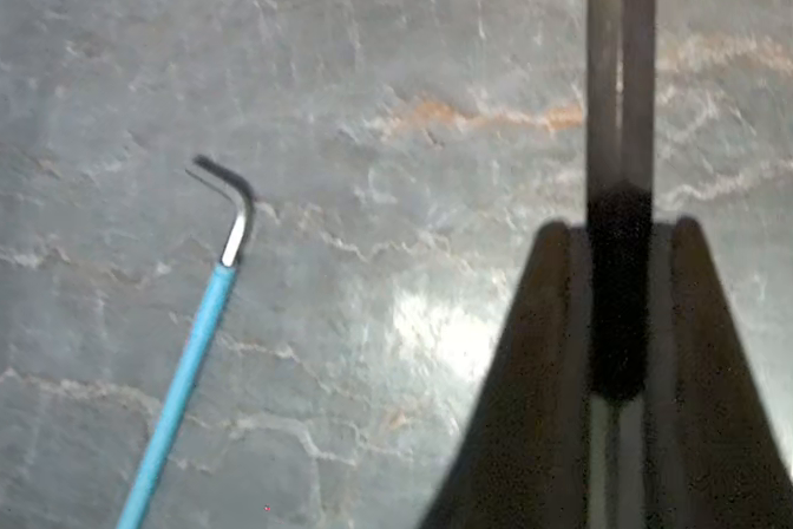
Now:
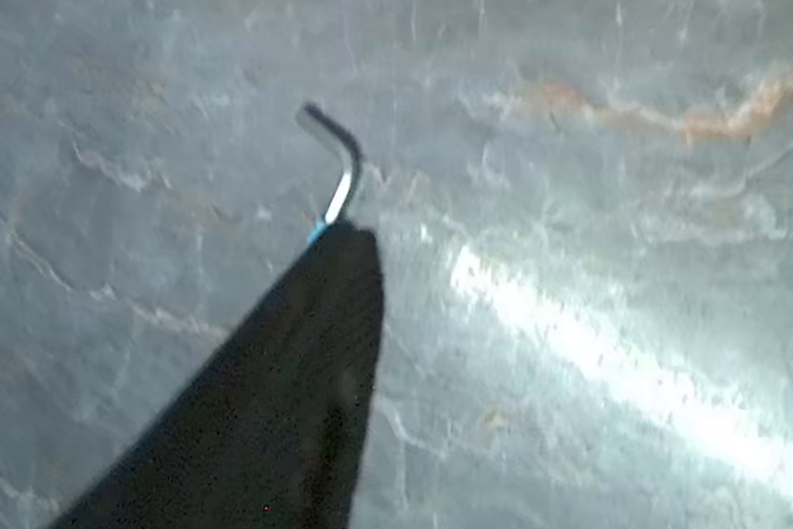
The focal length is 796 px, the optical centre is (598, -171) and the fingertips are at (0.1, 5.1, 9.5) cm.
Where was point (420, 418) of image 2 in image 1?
[329, 432]
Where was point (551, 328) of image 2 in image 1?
[444, 325]
